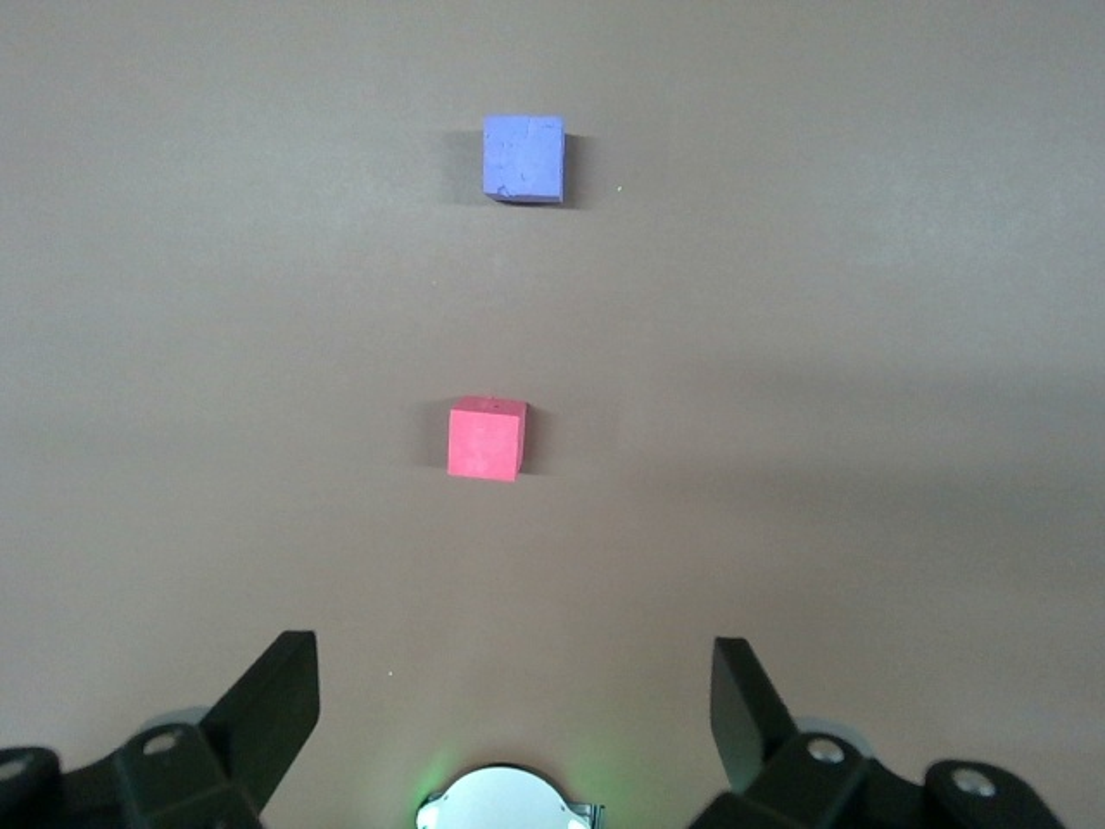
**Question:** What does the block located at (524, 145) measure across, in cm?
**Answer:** 6.2 centimeters

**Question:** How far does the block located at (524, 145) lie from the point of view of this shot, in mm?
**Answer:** 518 millimeters

